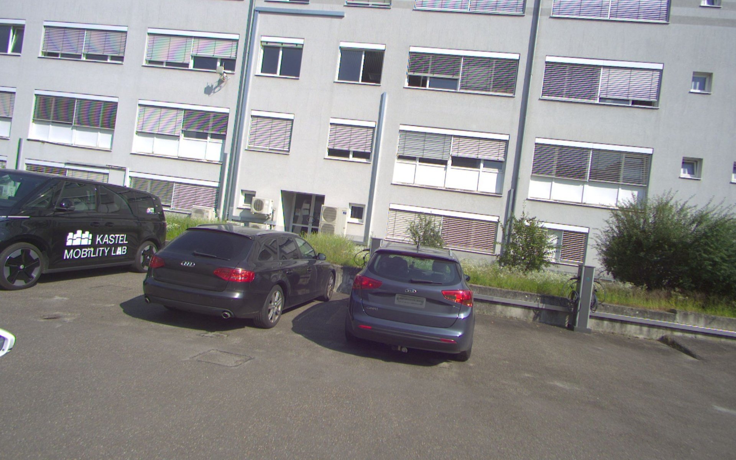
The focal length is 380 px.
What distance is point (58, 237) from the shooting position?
6499mm

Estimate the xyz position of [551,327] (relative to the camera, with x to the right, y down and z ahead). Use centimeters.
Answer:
(418, 193, 868)

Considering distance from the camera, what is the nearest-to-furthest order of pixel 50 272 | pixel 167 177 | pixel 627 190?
pixel 50 272 < pixel 627 190 < pixel 167 177

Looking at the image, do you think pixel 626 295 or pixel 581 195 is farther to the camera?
pixel 581 195

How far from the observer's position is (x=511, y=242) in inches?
554

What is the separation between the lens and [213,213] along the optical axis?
15661 millimetres

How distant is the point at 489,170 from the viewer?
48.6 feet

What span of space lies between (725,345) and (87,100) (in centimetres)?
2374

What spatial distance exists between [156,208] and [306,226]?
8.40m

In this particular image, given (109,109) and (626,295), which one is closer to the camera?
(626,295)

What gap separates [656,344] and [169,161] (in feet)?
58.4

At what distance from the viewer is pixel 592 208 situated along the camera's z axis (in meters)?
14.2

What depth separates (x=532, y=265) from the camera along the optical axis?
12.4 m

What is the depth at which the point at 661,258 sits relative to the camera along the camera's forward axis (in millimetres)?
9498

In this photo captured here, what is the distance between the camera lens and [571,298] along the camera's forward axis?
357 inches

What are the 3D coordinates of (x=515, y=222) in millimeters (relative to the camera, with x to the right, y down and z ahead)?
(4848, -587, 12572)

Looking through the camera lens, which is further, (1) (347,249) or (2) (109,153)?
(2) (109,153)

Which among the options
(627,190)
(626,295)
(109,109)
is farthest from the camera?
(109,109)

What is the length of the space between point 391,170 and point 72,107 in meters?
14.7

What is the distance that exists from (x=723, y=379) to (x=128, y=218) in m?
11.4

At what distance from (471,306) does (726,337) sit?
8.05 meters

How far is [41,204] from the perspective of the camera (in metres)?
7.55

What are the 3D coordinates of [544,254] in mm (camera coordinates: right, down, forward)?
(5560, 422, 11995)
